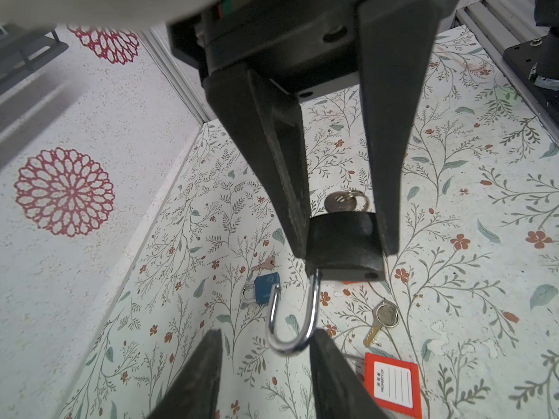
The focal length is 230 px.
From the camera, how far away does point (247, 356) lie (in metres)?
0.303

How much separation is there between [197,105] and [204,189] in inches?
15.10

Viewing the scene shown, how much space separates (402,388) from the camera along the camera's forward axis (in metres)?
0.218

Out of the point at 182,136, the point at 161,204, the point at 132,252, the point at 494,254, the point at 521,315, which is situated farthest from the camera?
the point at 182,136

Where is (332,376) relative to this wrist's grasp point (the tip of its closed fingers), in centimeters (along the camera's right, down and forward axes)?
(2.2, -0.3, -2.3)

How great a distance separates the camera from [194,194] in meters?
0.566

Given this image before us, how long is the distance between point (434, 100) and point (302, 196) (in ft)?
1.426

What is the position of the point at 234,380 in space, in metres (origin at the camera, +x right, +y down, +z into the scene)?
(-0.057, 0.200, 0.293)

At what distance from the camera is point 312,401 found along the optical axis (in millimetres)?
252

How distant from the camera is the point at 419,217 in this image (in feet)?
1.043

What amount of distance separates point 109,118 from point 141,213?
0.229 m

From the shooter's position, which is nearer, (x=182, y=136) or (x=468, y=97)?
(x=468, y=97)

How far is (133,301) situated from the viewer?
44.3 centimetres

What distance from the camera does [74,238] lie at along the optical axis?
45.5 centimetres

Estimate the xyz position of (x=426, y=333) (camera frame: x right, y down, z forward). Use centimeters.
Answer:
(14.8, 11.8, 24.9)

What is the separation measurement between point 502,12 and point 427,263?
0.519 meters

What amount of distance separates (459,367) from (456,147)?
0.885 feet

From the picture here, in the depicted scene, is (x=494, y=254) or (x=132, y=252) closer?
(x=494, y=254)

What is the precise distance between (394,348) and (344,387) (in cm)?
22.8

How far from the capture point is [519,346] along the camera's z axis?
0.220 meters

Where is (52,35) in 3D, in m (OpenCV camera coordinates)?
(-0.392, -0.283, 0.377)

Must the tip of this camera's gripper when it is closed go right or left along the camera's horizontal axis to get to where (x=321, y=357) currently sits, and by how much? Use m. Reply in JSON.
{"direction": "right", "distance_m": 0.021}

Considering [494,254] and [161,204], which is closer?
[494,254]

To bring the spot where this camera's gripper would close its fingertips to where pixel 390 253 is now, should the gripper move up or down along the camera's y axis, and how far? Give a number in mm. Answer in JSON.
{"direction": "up", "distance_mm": 34}

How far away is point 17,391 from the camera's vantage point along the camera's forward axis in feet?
1.168

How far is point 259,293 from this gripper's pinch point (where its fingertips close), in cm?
24.5

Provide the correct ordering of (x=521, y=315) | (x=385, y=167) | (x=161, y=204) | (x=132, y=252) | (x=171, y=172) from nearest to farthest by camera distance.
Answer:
(x=385, y=167), (x=521, y=315), (x=132, y=252), (x=161, y=204), (x=171, y=172)
